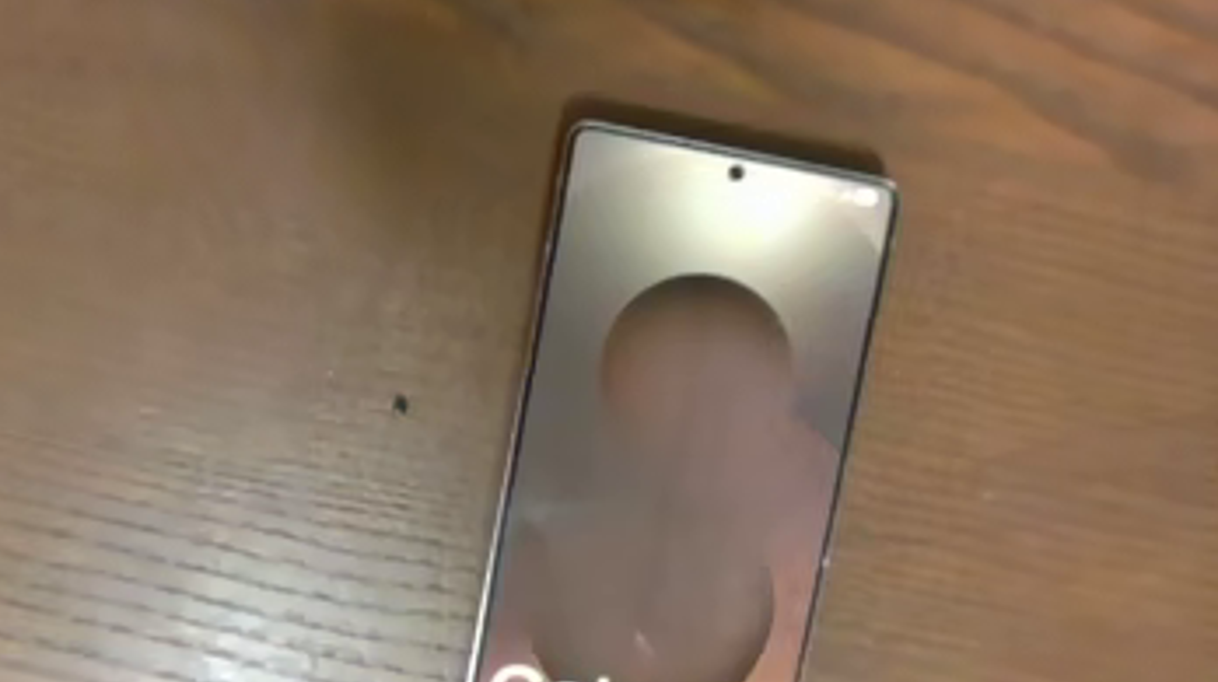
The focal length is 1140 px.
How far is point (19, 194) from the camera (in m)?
0.246
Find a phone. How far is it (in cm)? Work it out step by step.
Position in the image: (715, 243)
Edges: (509, 468), (832, 527)
Apparent size = √((832 − 509)² + (527 − 468)²) = 328 px
Real size ≈ 7.6 cm
Depth = focal length × real size / apparent size = 1140 × 7.6 / 328 = 26.4 cm
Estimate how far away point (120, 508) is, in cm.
25.5
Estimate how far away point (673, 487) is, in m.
0.260
